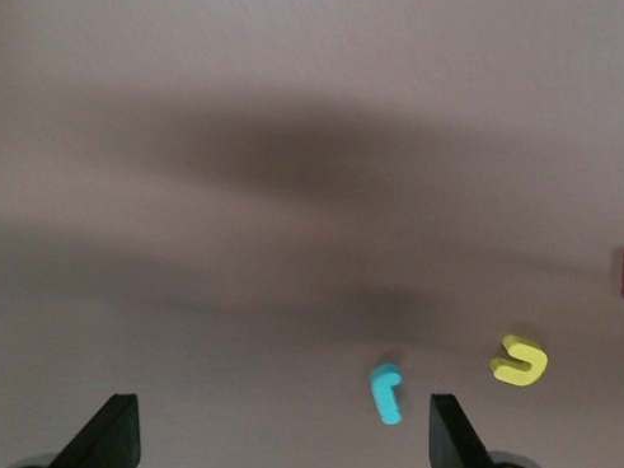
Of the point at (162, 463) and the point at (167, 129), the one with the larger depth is the point at (162, 463).
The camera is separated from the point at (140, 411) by 0.251 meters.
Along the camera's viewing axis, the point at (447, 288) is 0.235 meters out.
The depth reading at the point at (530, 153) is 0.211 meters.
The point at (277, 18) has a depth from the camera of 0.184 meters.
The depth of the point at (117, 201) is 0.208 meters.
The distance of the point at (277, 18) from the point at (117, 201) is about 0.100 meters.
